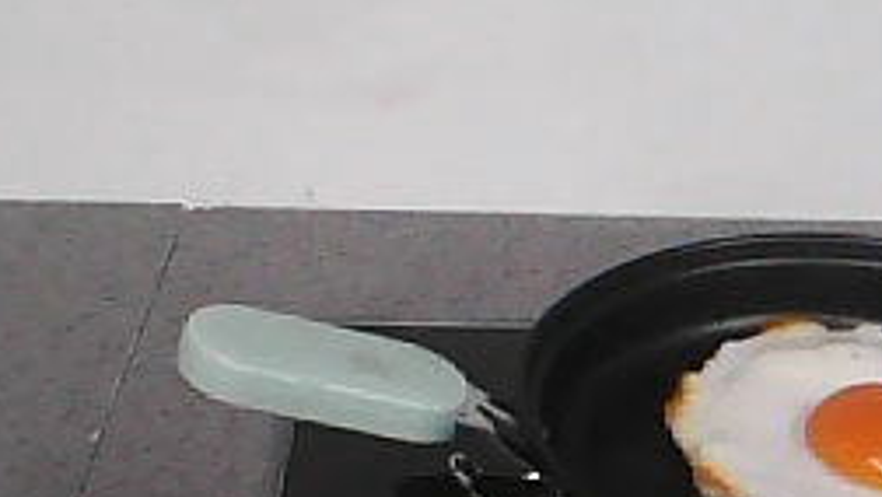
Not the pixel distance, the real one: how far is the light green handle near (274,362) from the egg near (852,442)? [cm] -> 14.2 cm
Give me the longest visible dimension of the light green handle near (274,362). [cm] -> 6.4 cm
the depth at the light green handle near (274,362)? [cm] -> 37.4 cm
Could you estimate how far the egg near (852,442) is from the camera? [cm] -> 42.0 cm
